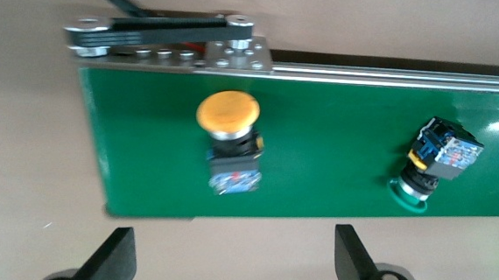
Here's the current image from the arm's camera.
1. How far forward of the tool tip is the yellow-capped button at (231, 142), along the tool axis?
8.5 cm along the approach axis.
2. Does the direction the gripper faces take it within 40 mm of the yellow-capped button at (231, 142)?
Yes
